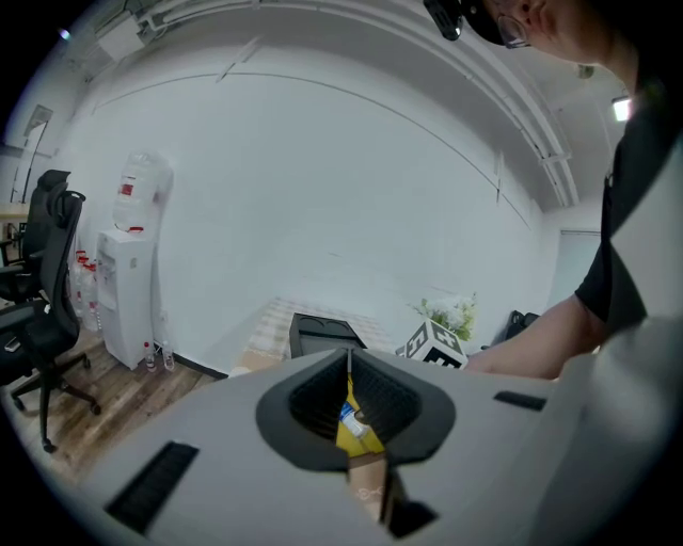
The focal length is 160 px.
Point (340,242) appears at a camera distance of 88.0 cm.
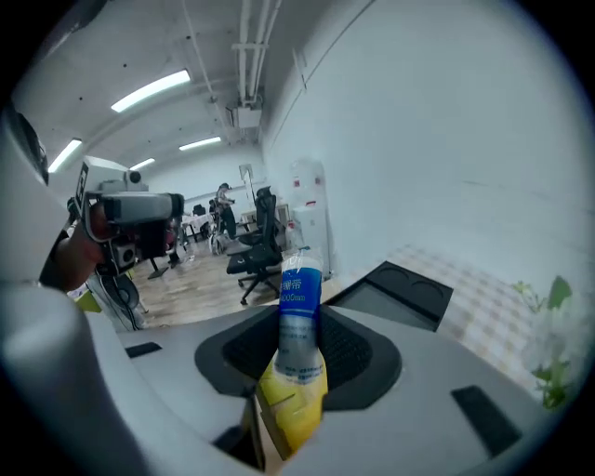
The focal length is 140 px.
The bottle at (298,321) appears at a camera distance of 9.6 cm.
